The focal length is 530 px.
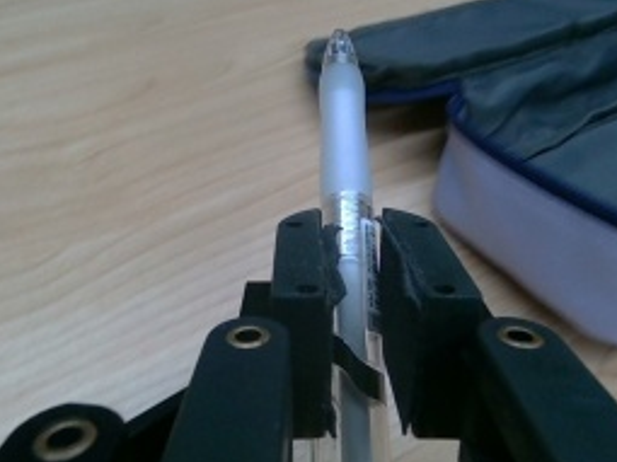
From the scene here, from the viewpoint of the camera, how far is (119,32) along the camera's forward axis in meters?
0.300

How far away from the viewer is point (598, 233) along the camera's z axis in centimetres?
14.5

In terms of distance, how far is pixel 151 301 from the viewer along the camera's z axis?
0.178m

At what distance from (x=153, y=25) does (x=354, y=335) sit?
0.906 feet

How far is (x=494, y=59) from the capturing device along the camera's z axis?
0.726 feet

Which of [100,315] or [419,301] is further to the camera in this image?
[100,315]

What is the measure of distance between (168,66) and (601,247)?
22.3 cm

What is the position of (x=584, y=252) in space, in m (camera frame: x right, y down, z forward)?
(0.079, 0.006, 0.150)

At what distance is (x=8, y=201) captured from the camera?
0.206 metres

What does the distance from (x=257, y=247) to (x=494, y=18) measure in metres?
0.185

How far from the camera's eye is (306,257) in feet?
0.286

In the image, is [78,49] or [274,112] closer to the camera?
[274,112]

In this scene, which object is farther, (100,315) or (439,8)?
(439,8)

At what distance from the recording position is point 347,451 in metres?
0.081

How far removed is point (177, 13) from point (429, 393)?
0.302 meters

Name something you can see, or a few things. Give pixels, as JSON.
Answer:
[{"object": "clear plastic pen", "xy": [342, 141]}]

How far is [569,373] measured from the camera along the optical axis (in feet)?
0.210

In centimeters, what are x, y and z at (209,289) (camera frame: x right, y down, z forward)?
(-3.5, 2.0, 18.3)
